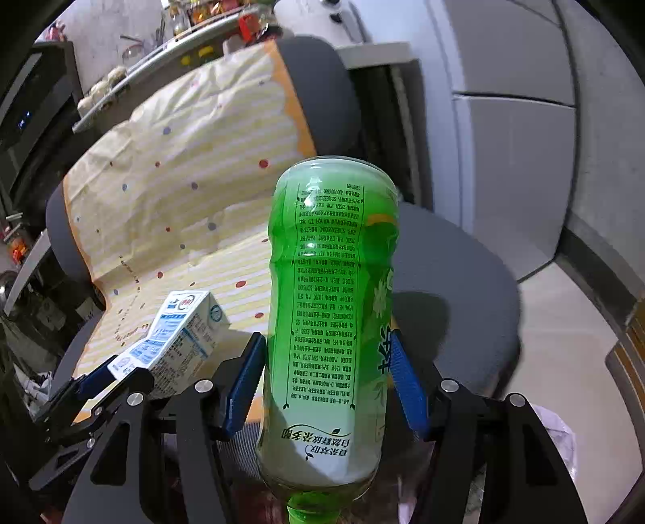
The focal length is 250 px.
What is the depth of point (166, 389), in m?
0.140
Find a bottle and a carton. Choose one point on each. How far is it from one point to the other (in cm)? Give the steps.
Bottle: pixel (334, 211), depth ≈ 9.7 cm
Carton: pixel (186, 330), depth ≈ 16.2 cm
Gap across the image ≈ 12.6 cm
Depth gap = 16.2 - 9.7 = 6.5 cm
Total distance = √(gap across the image² + depth gap²) = √(12.6² + 6.5²) = 14.2 cm
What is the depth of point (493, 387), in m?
0.153
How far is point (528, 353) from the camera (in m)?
0.507
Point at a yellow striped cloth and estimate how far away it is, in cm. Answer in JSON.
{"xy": [169, 200], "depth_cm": 36.0}
